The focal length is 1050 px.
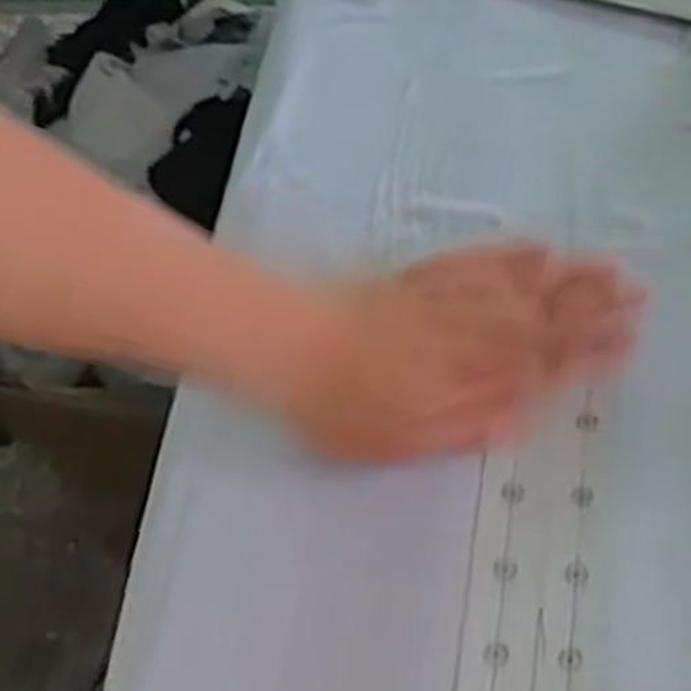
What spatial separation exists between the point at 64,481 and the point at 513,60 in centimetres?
107.3

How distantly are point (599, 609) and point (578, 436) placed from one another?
0.074m

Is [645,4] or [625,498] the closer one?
[625,498]

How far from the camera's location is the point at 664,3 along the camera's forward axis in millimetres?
564

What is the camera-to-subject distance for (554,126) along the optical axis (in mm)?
548

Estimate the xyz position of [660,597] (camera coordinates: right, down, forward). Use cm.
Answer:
(12.7, 10.2, 41.4)

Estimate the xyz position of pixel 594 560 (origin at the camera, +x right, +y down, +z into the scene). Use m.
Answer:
(0.103, 0.089, 0.428)

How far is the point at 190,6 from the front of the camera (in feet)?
4.149

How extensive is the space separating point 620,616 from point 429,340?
0.136 metres

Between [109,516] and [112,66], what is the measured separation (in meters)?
0.596

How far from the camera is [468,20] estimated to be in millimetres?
591

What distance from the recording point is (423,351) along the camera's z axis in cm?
43.8

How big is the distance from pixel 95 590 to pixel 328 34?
97.7 centimetres

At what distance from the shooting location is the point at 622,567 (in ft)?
1.390

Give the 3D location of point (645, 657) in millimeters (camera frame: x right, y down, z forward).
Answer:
(118, 123, 404)

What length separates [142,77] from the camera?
112.9cm

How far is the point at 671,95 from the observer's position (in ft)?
1.756

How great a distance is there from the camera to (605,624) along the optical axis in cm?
41.5

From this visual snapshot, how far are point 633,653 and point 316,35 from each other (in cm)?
37.9
